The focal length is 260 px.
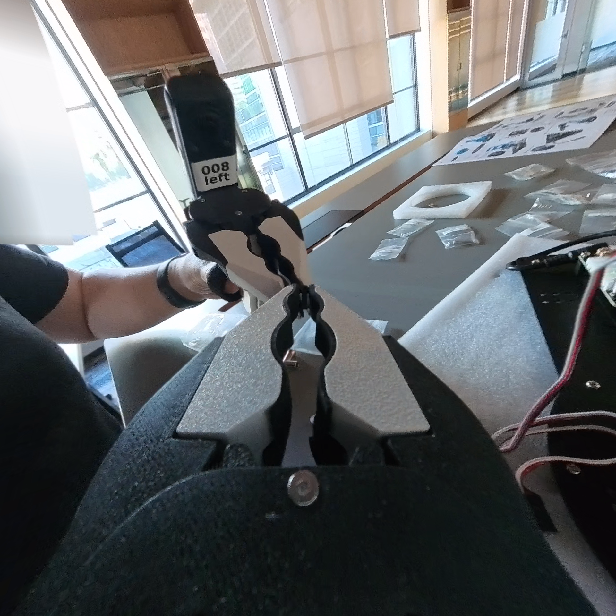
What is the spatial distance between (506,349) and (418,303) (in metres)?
0.091

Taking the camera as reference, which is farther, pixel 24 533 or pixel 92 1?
pixel 92 1

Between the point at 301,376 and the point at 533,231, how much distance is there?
0.313 metres

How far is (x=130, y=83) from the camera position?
214.4cm

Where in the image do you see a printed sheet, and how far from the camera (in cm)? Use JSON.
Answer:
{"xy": [533, 136], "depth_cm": 57.2}

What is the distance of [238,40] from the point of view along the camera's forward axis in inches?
114.02

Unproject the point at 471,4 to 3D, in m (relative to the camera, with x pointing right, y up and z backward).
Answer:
(3.018, 5.595, -4.772)

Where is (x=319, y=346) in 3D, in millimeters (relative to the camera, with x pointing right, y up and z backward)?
(5, -17, -111)

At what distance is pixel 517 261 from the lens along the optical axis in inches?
10.10

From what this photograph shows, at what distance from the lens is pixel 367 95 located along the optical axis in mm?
4317

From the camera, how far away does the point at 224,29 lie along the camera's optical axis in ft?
9.107

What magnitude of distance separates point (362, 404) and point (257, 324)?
0.050 meters

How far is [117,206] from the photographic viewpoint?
2735mm

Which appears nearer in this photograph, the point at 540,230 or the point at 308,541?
the point at 308,541

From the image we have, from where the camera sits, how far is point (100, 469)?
0.190 feet

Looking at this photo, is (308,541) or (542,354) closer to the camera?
(308,541)

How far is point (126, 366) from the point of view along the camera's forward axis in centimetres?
34.4

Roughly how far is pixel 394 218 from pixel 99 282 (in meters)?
0.469
